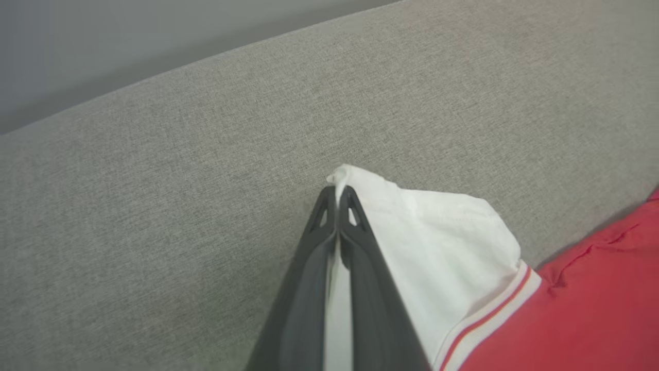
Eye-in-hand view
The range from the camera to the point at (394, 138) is eighteen centimetres.
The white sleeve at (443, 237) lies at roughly fifteen centimetres from the camera.
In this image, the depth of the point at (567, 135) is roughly nineteen centimetres.
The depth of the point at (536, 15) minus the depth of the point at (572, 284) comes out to nine centimetres.
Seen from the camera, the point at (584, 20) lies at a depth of twenty-five centimetres.
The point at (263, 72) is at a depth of nineteen centimetres.
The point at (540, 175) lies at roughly eighteen centimetres from the camera.
